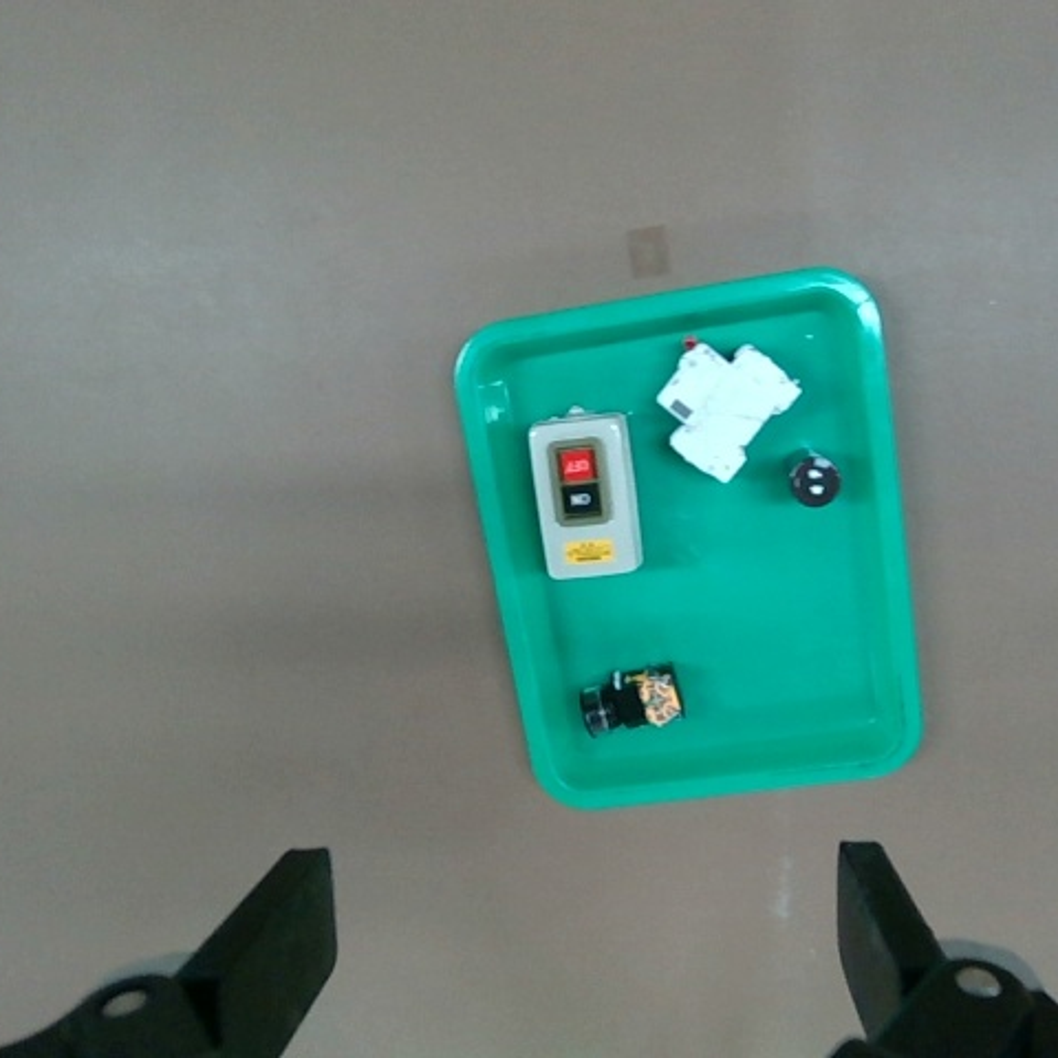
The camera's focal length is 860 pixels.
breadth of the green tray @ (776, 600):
0.259 metres
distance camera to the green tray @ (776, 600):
0.573 metres
